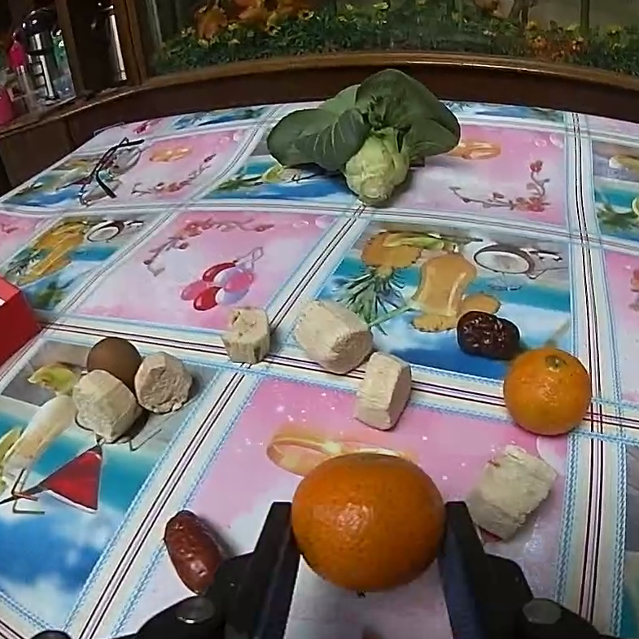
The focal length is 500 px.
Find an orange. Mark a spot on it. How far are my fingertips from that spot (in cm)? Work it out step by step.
Where the fingertips would meet: at (368, 530), depth ≈ 12.9 cm
Orange: at (368, 514), depth ≈ 9.7 cm
Ahead = object depth - fingertip depth = 9.7 - 12.9 = -3.2 cm
Right of the fingertips ≈ 0.0 cm
Down from the fingertips ≈ -1.2 cm
Total distance = √(ahead² + right² + down²) = √((-3.2)² + 0.0² + (-1.2)²) = 3.4 cm
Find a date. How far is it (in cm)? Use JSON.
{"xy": [191, 544], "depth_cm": 13.4}
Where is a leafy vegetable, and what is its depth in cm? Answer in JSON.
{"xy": [377, 129], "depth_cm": 29.8}
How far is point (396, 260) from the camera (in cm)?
25.8
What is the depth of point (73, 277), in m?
0.280
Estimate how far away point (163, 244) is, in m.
0.298
